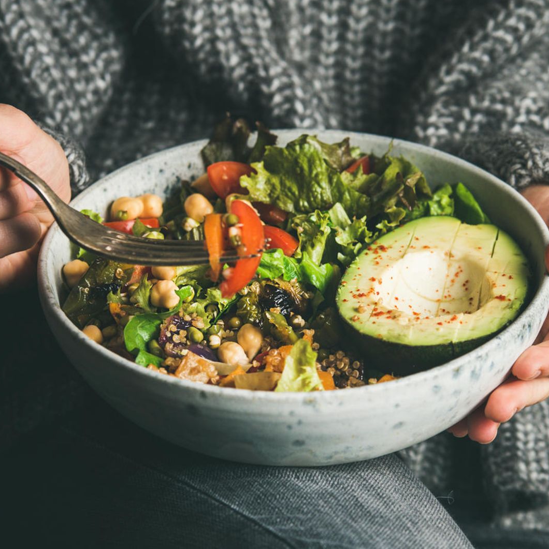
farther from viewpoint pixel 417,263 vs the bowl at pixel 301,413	pixel 417,263
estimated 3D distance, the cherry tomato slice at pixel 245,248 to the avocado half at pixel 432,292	7.6 cm
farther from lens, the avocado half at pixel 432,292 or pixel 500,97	pixel 500,97
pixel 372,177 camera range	44.5 cm
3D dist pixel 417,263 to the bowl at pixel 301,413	9.8 cm
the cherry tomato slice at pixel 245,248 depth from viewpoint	39.7 cm
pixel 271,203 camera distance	44.0 cm
